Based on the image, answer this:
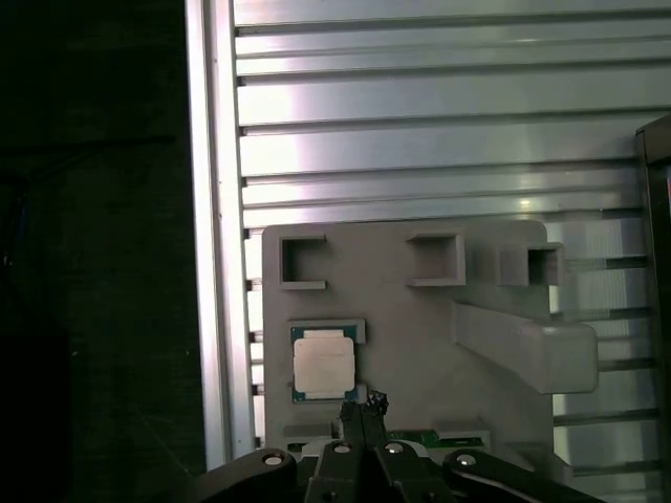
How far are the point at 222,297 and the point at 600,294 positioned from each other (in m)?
0.29

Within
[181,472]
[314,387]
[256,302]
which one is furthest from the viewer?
[181,472]

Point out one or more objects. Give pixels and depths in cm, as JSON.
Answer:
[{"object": "long slanted fin", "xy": [524, 341], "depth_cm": 18.5}, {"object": "holder", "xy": [419, 325], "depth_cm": 31.3}, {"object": "cpu", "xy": [323, 365], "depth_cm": 29.6}]

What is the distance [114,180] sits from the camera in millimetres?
1144

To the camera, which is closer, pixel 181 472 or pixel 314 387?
pixel 314 387

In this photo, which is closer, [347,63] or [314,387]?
[314,387]

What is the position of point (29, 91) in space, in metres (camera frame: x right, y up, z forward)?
(-0.851, 0.463, 1.148)

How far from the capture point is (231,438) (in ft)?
1.05

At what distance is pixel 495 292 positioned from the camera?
12.43 inches

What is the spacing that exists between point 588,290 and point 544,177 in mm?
95

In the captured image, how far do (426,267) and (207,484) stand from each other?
24.4cm

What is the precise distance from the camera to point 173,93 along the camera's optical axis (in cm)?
114.8

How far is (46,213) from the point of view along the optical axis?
1143 mm

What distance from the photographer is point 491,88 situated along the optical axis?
325mm

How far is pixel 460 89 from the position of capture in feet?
1.07

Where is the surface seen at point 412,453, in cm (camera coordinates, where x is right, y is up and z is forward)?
(2.1, -5.2, 10.9)

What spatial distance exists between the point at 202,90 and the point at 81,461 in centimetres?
120.6

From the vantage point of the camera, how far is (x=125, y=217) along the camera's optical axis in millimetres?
1141
